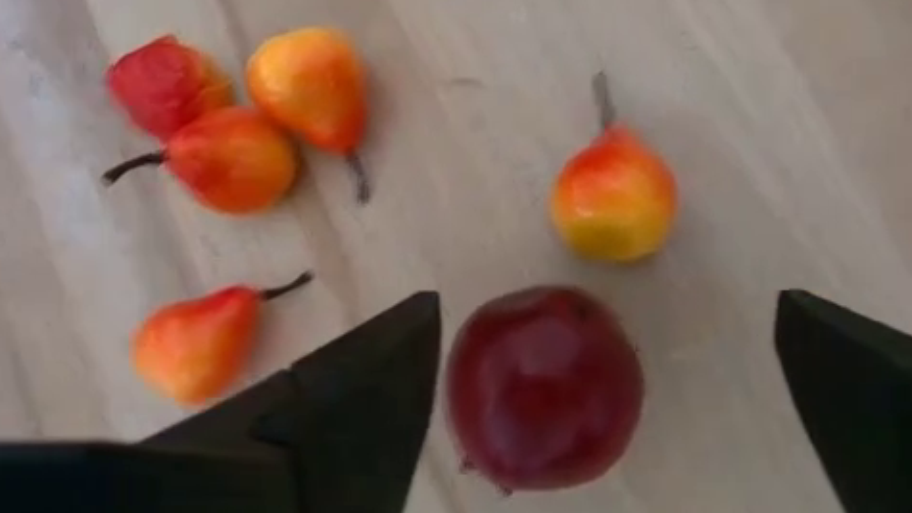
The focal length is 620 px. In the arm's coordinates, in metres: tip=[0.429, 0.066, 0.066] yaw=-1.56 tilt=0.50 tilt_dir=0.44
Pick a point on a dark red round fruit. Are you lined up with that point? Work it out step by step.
Dark red round fruit: pixel (544, 387)
Going straight down, the gripper lands at: (635, 298)
Offset right in the image ≈ -0.015 m
Offset up in the image ≈ -0.017 m
Image right, in the arm's axes = (cos(yaw), sin(yaw)) = (cos(-1.56), sin(-1.56)) = (0.011, -1.000)
Image up, in the arm's axes = (-sin(yaw), cos(yaw)) = (1.000, 0.011)
Move = offset right × image right + offset up × image up = -0.015 × (0.011, -1.000) + (-0.017) × (1.000, 0.011) = (-0.017, 0.015) m
Target = tip + move = (0.429, 0.066) + (-0.017, 0.015) = (0.412, 0.081) m
Distance to move = √((-0.017)² + 0.015²) = 0.023 m
Lined up (within 0.02 m)? 0.023 ≥ 0.02, so no
